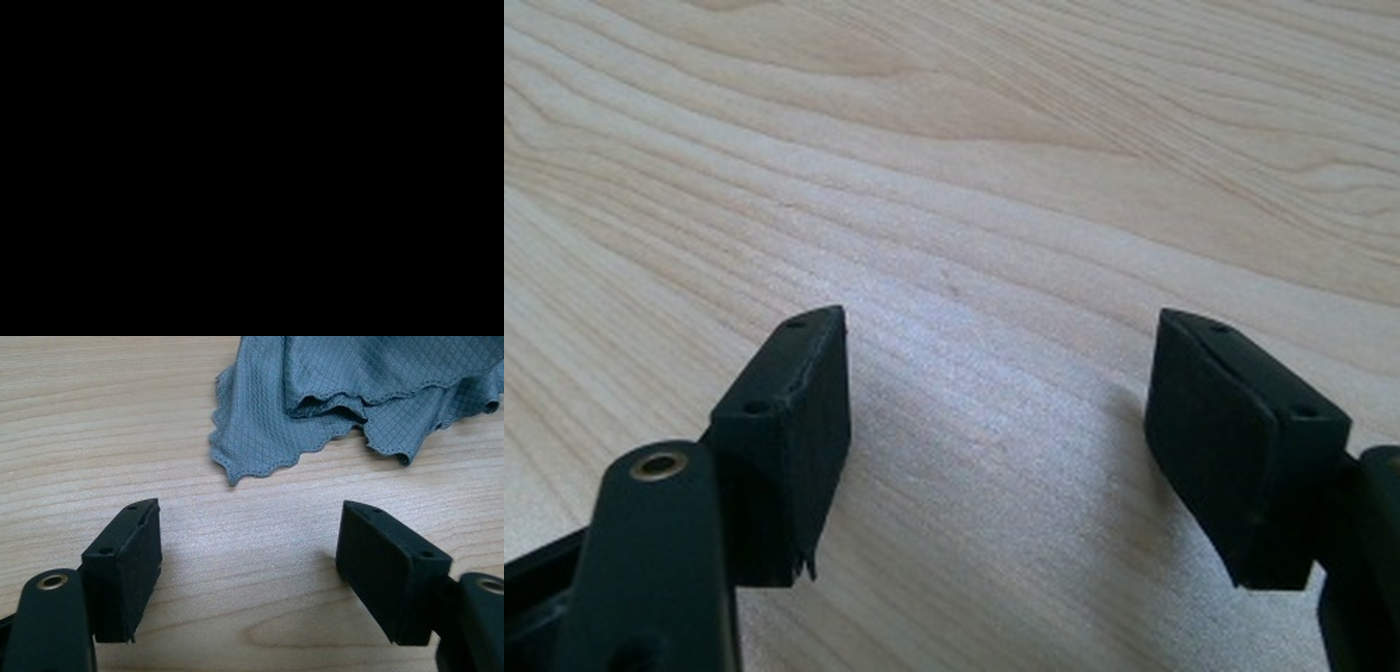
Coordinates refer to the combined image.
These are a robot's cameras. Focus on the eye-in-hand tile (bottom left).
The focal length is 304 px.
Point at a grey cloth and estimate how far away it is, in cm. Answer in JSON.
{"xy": [343, 399], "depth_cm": 13.5}
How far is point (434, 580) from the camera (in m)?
0.061
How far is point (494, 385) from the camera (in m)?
0.137
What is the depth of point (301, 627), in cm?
9.4
